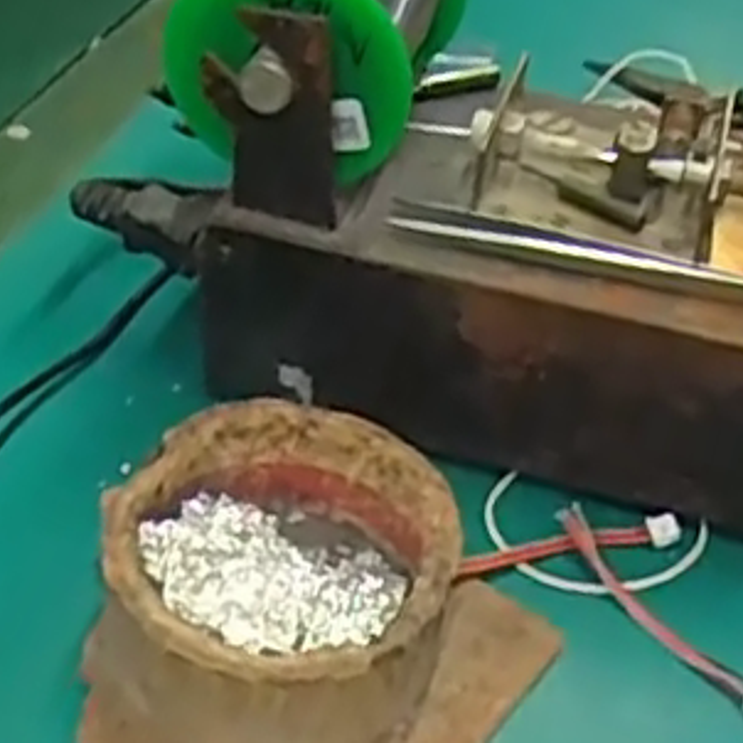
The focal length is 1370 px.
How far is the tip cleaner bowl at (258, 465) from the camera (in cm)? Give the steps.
Opposite edges: (100, 540), (462, 540)
Actual size ≈ 8.9 cm
Apparent size = 462 − 100 = 362 px
Depth = focal length × actual size / apparent size = 1370 × 8.9 / 362 = 33.7 cm
